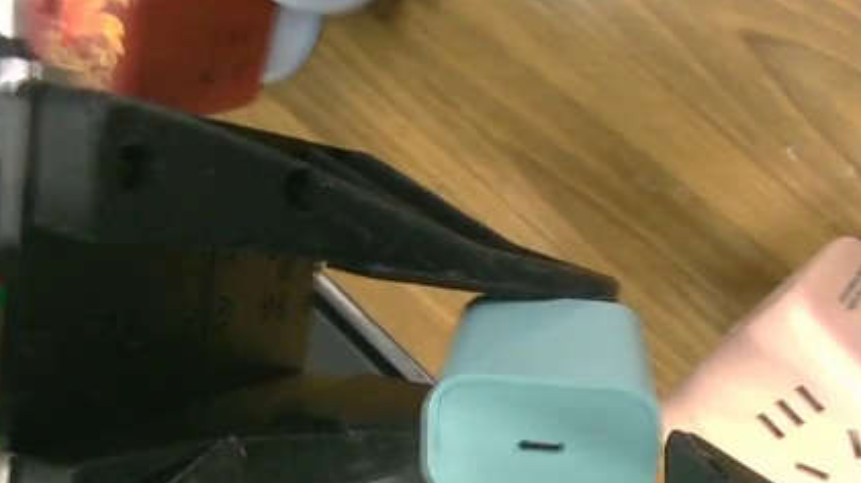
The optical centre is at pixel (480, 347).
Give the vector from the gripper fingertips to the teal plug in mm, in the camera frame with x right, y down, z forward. (16, -6, -3)
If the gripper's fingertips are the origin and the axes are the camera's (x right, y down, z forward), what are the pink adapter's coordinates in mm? (89, -8, 30)
